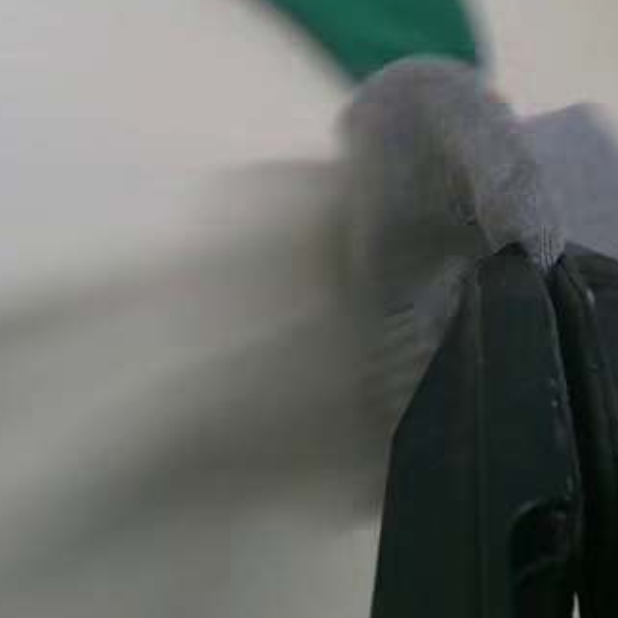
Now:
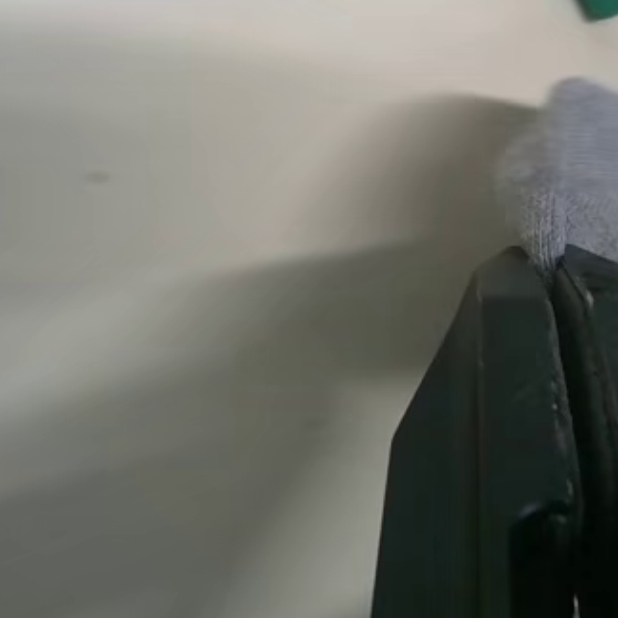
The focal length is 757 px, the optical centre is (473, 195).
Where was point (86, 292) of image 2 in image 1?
out of view
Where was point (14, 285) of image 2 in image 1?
out of view
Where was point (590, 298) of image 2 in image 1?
on the gripper
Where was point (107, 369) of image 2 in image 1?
out of view
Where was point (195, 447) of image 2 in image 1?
out of view
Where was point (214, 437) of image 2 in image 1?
out of view
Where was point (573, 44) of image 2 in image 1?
hidden
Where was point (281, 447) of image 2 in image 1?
out of view
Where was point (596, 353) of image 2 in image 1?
on the gripper
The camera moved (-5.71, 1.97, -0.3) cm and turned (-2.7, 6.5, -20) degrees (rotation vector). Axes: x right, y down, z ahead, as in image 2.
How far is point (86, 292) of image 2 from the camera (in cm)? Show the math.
Same point in image 1: out of view, so can't triangulate
Estimated depth: about 9.0 cm
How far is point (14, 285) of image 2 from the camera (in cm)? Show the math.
Same point in image 1: out of view, so can't triangulate
Estimated depth: about 8.4 cm
